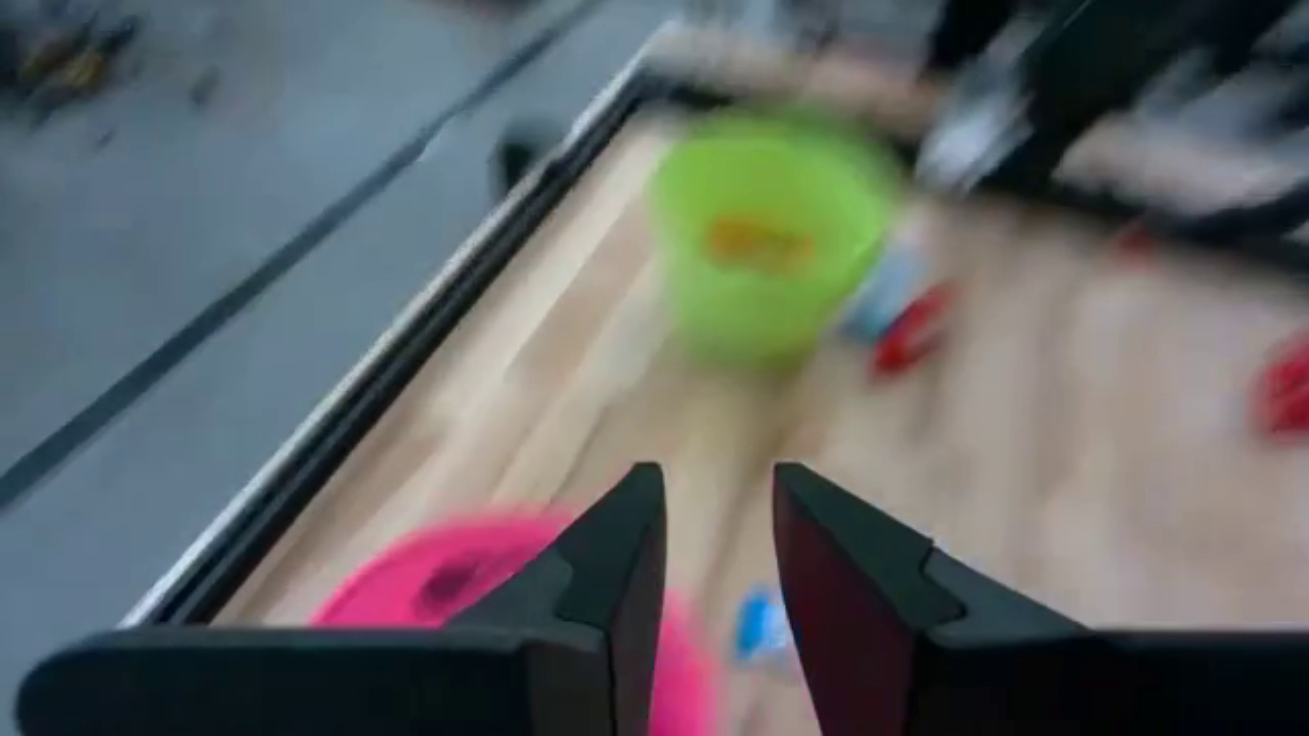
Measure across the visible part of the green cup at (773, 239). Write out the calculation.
Actual size ≈ 15.0 cm
Opposite edges: (660, 164), (851, 291)
Apparent size = √((851 − 660)² + (291 − 164)²) = 229 px
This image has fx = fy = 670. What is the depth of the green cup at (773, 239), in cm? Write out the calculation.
Depth = focal length × actual size ÷ apparent size = 670 × 15.0 ÷ 229 = 43.9 cm
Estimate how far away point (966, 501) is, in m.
0.41
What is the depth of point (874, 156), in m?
0.61
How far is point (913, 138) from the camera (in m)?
0.63
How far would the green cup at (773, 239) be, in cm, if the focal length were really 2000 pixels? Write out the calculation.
Depth = focal length × actual size ÷ apparent size = 2000 × 15.0 ÷ 229 = 131.0 cm
